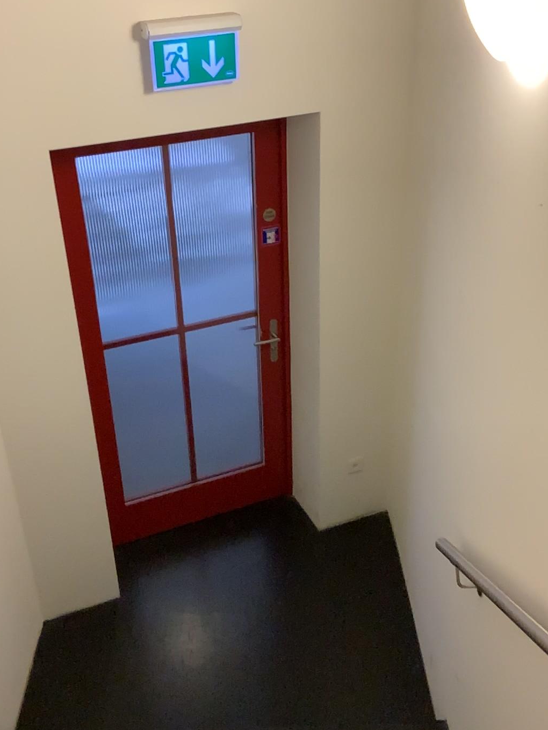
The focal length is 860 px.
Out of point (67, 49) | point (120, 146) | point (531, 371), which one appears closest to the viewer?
point (531, 371)

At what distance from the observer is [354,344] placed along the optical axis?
3.81m

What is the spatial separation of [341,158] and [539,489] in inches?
71.4

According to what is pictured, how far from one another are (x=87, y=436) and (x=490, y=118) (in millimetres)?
2097

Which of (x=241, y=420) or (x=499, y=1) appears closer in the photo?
(x=499, y=1)

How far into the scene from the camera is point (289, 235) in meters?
3.79

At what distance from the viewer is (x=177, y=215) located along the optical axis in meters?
3.64

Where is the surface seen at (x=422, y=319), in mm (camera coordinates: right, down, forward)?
(570, -175, 3294)

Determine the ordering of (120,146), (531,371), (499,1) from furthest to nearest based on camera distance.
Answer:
(120,146), (531,371), (499,1)

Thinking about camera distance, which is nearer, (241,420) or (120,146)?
(120,146)

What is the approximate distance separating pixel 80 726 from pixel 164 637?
24.6 inches

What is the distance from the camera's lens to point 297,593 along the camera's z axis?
4002 mm

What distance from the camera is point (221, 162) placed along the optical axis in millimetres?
3612

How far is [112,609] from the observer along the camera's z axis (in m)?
3.92

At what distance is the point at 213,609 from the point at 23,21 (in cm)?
257

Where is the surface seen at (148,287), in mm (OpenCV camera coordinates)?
(-551, -342, 3760)

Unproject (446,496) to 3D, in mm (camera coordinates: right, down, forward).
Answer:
(593, 452, 2965)

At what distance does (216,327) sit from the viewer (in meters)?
4.03

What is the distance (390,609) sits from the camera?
390 cm

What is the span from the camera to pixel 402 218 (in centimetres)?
354

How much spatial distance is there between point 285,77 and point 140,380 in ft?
5.06

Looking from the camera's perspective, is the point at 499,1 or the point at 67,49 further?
the point at 67,49

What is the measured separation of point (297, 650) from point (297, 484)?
0.89 meters
